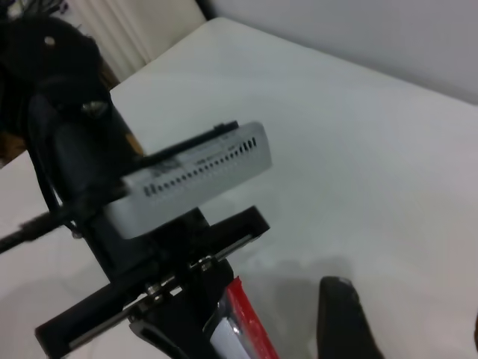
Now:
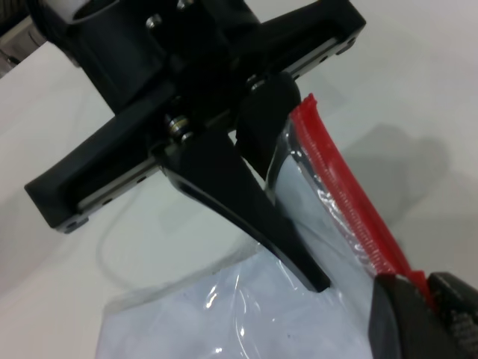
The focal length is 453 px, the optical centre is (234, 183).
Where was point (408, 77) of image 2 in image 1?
[318, 226]
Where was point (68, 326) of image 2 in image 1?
out of view
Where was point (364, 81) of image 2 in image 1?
[289, 226]
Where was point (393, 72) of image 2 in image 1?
[309, 220]
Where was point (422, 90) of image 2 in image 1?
[327, 237]
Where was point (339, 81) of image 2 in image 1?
[272, 223]
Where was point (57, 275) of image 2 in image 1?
out of view
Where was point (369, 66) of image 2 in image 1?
[292, 213]
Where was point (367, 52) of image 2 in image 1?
[292, 202]
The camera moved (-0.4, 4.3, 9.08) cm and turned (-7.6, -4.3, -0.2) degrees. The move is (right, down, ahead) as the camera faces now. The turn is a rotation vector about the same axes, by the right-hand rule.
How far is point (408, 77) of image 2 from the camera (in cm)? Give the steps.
In image 1: (318, 226)
Lens distortion: small
Without the rotation = (318, 226) rotated by (7.6, 4.3, 0.2) degrees = (353, 166)
Parallax in y = 166 - 77 = 89 px
Pixels from centre = 166 - 183 = -17 px
Depth = (focal length * move down - pixels from centre * move ahead) / parallax = (453 * 4.3 - (-17) * 9.08) / 89 = (1947.9 - (-154.36)) / 89 = 2102.26 / 89 = 23.6 cm
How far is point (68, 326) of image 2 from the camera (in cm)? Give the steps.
In image 1: out of view, so can't triangulate
Depth: about 24.9 cm
